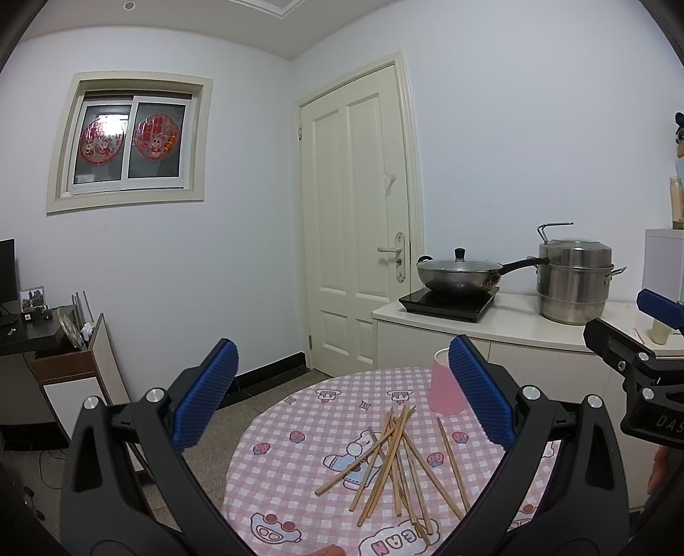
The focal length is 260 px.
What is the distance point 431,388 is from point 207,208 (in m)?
1.518

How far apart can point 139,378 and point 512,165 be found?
221.2cm

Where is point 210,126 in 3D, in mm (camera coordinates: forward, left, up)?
(1377, 861, 879)

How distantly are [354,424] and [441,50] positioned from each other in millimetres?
1590

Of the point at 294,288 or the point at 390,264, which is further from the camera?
the point at 294,288

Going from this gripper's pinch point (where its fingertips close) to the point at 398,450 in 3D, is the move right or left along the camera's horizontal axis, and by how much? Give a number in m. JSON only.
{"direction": "right", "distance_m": 0.085}

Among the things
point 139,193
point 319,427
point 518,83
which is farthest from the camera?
point 139,193

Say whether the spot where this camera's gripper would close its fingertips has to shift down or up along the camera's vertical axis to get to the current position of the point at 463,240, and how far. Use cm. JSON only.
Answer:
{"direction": "up", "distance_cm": 14.1}

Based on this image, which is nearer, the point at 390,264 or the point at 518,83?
the point at 518,83

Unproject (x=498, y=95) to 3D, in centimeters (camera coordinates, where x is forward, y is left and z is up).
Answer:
(85.9, -69.3, 75.6)

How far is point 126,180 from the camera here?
3.602ft

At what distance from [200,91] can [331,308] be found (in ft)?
5.708

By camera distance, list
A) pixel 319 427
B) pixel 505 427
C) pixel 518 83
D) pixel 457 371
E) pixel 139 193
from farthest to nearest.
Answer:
1. pixel 139 193
2. pixel 518 83
3. pixel 319 427
4. pixel 457 371
5. pixel 505 427

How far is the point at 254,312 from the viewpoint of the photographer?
5.593ft

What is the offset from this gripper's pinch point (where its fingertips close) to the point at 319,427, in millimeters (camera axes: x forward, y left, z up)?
(276, 45, -256)

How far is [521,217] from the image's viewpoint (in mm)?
905

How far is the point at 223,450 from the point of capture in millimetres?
1005

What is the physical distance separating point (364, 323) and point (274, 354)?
0.756 meters

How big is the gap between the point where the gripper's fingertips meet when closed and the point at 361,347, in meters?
1.553

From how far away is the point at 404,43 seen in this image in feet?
3.611

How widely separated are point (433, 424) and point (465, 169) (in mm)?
1040

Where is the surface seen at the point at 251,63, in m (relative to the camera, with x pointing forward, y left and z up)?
(1.491, 0.706, 1.515)

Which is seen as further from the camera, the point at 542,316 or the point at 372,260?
the point at 372,260

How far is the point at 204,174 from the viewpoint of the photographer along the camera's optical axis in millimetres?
1397

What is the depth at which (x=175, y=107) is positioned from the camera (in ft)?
4.090

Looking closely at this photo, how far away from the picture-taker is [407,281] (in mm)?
1325

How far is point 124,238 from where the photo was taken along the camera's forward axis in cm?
106.9
